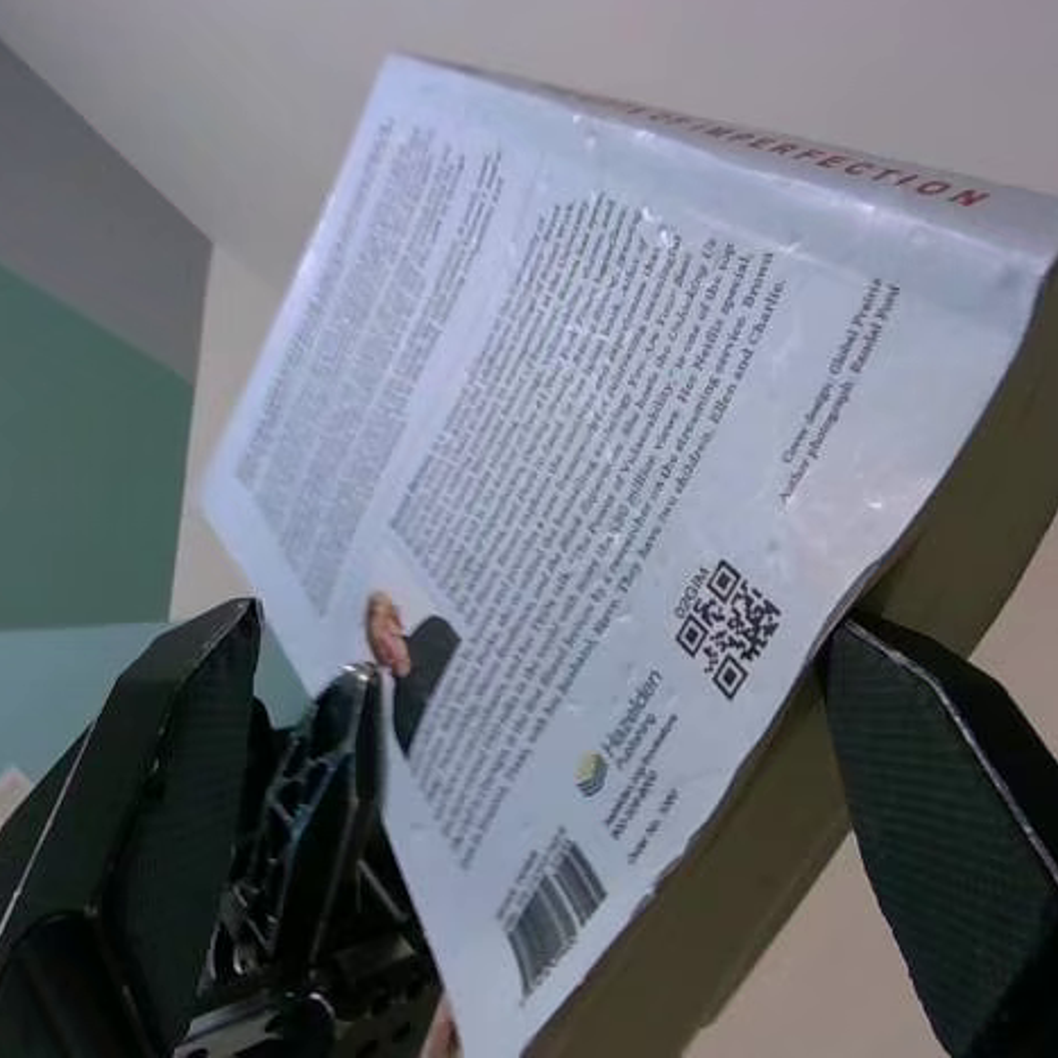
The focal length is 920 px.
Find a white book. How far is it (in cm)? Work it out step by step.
Position in the image: (628, 388)
Endpoints: (433, 946), (786, 136)
Size in pixels = √((786 − 433)² + (946 − 136)²) = 884 px
True size ≈ 13.2 cm
Distance = focal length × true size / size in pixels = 920 × 13.2 / 884 = 13.7 cm
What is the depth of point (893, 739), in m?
0.09
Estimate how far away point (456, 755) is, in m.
0.15
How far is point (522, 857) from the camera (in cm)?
13.2
